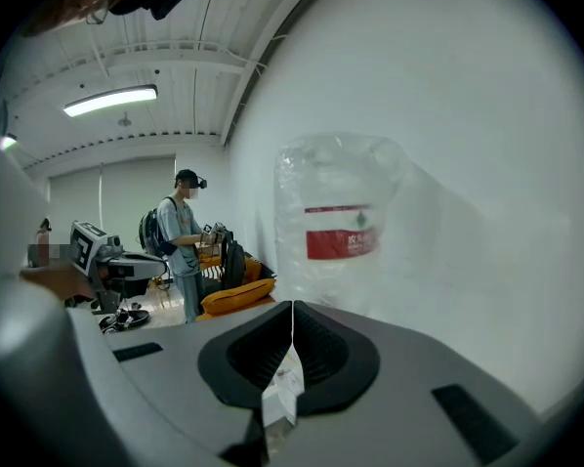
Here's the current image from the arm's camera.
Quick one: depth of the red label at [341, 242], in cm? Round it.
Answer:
25 cm
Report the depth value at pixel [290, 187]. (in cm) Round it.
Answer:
28 cm
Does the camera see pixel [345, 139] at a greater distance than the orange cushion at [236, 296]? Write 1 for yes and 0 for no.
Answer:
0
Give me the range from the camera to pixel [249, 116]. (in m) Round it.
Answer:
1.40 m
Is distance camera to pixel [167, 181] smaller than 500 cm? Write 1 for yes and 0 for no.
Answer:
1
